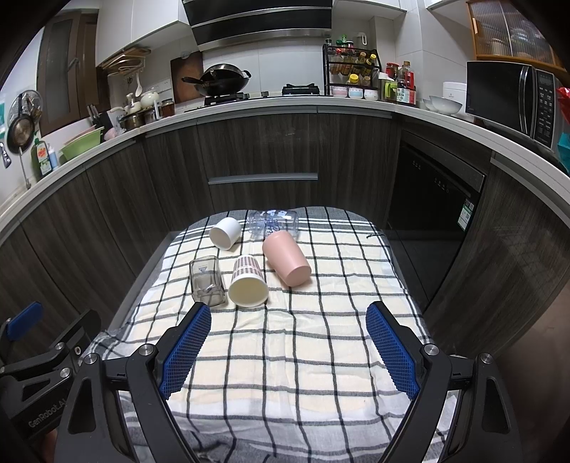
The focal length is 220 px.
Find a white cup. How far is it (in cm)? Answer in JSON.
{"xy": [224, 232], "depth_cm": 51.1}
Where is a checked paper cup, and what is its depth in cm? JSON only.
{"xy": [248, 282], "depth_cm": 37.9}
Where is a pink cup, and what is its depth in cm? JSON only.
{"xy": [287, 262], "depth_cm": 42.5}
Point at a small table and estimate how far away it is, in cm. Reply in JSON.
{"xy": [410, 296], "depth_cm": 39.7}
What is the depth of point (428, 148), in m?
0.628
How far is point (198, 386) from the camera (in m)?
0.273
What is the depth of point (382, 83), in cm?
94.1
